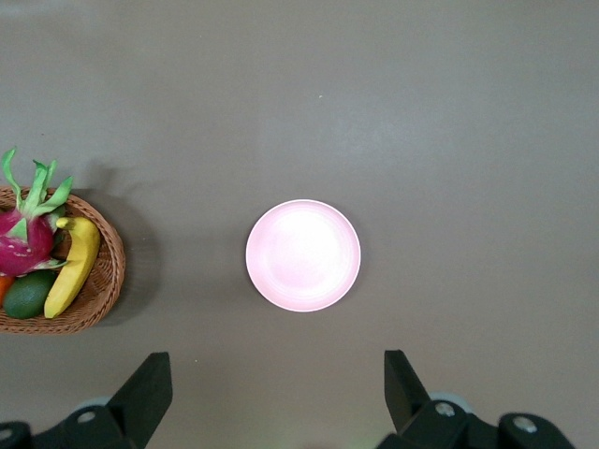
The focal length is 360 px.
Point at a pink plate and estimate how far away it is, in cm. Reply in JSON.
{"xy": [304, 255], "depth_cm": 63.3}
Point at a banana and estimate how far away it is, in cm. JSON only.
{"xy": [74, 267], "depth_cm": 59.8}
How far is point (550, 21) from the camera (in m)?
0.586
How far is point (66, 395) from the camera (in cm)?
68.6
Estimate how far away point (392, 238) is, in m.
0.637
